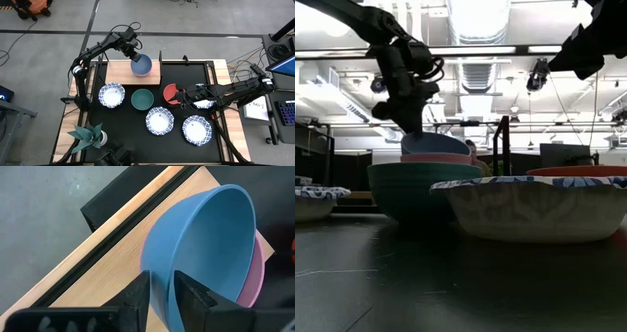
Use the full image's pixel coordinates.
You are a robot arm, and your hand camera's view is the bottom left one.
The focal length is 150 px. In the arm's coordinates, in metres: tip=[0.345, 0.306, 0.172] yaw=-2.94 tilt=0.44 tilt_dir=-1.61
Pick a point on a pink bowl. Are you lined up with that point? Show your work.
Pink bowl: at (259, 274)
Spot straight below the gripper: (162, 276)
Offset right in the picture ≈ 0.131 m
Offset up in the picture ≈ -0.005 m
Picture right, in the arm's axes = (cos(yaw), sin(yaw)) = (cos(-2.94), sin(-2.94)) = (-0.980, -0.200)
Picture up, in the arm's axes = (-sin(yaw), cos(yaw)) = (0.200, -0.980)
Move = offset right × picture right + offset up × picture up = 0.131 × (-0.980, -0.200) + (-0.005) × (0.200, -0.980) = (-0.129, -0.021) m
Goal = tip + move = (0.345, 0.306) + (-0.129, -0.021) = (0.216, 0.285) m
Length of the move = √((-0.129)² + (-0.021)²) = 0.131 m
Lined up (within 0.02 m)? 0.131 ≥ 0.02, so no
